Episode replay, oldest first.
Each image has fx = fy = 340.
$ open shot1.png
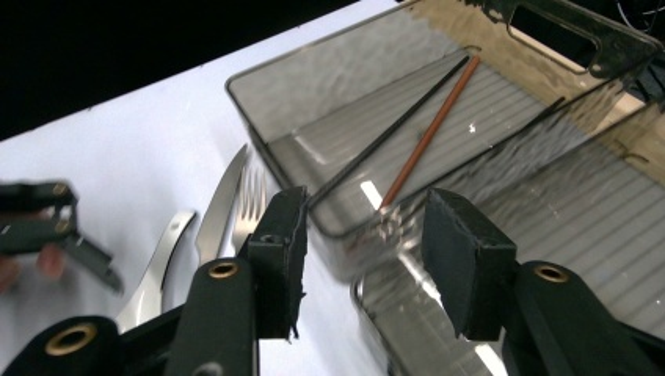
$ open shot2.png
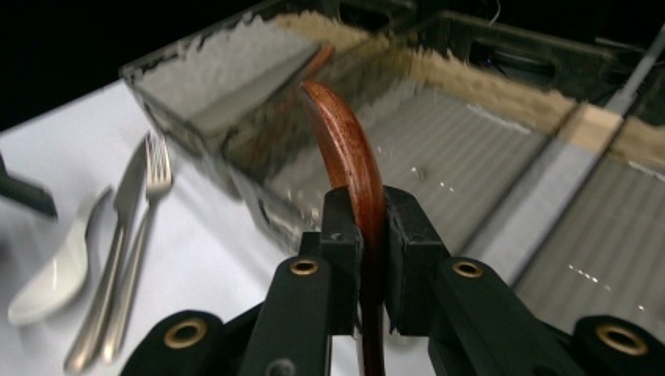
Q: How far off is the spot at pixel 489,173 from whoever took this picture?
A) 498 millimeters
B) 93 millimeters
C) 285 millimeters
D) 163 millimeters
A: C) 285 millimeters
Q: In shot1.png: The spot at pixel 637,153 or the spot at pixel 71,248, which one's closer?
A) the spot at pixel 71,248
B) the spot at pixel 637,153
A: A) the spot at pixel 71,248
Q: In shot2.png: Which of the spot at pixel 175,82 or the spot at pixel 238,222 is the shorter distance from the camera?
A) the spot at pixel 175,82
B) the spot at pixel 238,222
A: B) the spot at pixel 238,222
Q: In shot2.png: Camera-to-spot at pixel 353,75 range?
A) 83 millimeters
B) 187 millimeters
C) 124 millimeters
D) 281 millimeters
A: D) 281 millimeters
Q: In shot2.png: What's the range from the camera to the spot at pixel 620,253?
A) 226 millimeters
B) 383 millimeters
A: A) 226 millimeters
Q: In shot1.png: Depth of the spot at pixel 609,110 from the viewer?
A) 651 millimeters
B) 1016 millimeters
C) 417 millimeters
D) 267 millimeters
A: D) 267 millimeters
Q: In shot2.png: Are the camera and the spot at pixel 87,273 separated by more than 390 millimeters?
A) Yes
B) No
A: B) No
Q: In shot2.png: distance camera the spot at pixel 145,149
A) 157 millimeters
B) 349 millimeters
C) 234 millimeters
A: B) 349 millimeters
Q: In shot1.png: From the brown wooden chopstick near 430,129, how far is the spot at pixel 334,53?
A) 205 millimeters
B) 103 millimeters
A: B) 103 millimeters
